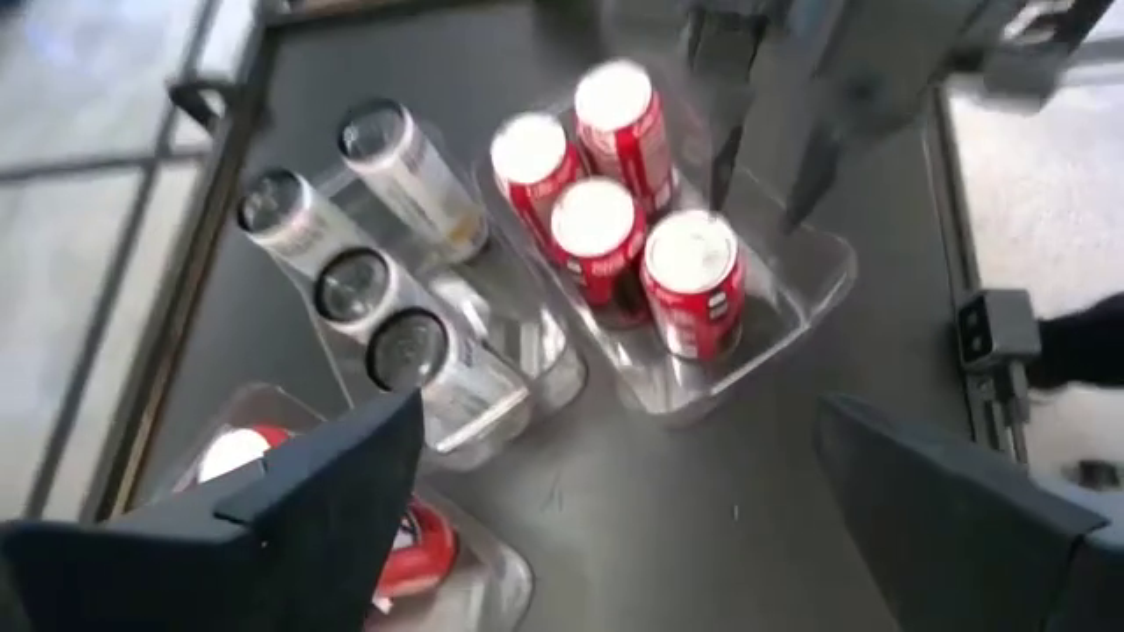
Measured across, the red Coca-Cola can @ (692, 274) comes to 0.061 metres.
